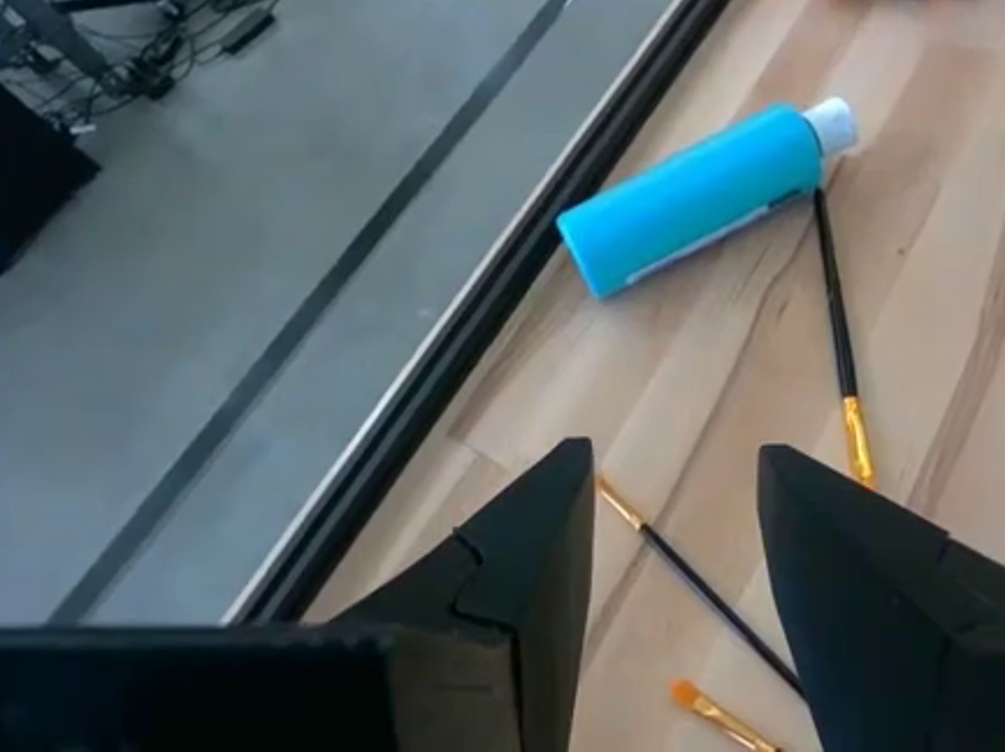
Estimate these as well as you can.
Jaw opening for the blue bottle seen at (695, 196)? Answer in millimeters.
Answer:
50 mm
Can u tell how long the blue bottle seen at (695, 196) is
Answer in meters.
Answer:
0.162 m
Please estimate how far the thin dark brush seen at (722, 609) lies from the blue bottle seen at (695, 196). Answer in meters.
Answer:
0.197 m
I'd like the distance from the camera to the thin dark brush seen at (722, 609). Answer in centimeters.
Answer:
31.1 cm
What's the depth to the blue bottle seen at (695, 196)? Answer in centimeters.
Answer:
38.1 cm
